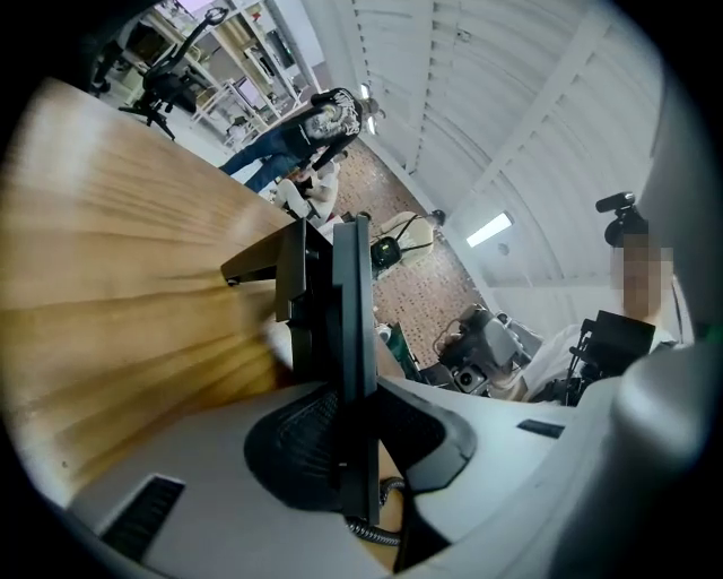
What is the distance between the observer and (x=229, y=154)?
6.175 ft

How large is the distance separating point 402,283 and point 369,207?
1.813m

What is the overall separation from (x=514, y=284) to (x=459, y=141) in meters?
2.512

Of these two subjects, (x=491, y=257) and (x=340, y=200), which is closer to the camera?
(x=491, y=257)

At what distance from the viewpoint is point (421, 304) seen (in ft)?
11.127

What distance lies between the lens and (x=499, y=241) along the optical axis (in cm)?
243.0

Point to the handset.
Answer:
[351, 307]

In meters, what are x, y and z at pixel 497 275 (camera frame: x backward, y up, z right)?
(-2.995, 0.215, 2.796)

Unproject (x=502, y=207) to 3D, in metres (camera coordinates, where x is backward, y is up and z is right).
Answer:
(-1.964, 1.149, 2.049)

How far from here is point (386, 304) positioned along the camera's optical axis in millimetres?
3467

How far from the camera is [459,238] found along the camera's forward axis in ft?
10.816

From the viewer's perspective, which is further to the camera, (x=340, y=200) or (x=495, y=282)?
(x=340, y=200)

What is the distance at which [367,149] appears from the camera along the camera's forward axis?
364.0cm

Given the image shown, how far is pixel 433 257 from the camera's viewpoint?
11.135 feet

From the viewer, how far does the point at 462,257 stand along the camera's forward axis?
327.8 centimetres

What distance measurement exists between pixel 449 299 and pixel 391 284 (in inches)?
49.24

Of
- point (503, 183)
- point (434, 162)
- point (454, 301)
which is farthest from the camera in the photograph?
point (454, 301)

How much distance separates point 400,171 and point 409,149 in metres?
0.548
